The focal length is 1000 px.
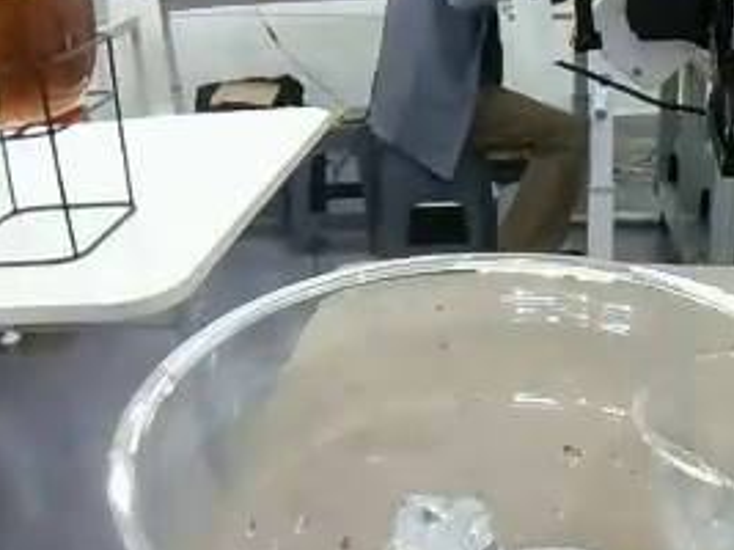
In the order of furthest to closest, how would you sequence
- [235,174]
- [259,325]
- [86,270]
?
[235,174], [86,270], [259,325]

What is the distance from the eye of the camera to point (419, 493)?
15.6cm

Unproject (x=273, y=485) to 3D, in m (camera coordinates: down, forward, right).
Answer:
(0.030, 0.140, -0.014)

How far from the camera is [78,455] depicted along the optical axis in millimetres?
2244

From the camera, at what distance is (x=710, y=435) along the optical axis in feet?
0.451

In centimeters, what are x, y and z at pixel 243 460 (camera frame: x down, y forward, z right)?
(2.5, 13.5, -1.7)

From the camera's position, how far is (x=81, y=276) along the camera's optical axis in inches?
31.65

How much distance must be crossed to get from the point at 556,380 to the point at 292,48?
3433 mm

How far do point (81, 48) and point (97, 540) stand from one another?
1351 millimetres

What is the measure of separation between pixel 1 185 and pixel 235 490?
101.6cm

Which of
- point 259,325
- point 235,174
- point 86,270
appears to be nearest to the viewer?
point 259,325

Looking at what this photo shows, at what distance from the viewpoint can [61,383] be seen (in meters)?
2.580

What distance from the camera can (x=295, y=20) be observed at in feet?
11.260

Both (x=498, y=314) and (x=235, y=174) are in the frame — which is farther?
(x=235, y=174)

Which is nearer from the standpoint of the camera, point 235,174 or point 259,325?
point 259,325

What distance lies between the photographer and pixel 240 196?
953mm

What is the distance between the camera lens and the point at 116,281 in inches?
30.83

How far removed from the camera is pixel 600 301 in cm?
14.7

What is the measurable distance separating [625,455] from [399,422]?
0.116ft

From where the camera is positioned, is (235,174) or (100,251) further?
(235,174)

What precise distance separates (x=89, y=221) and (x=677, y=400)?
0.843 meters

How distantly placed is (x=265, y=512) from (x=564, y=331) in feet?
0.173

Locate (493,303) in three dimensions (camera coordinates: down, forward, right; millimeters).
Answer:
(4, 152, 19)
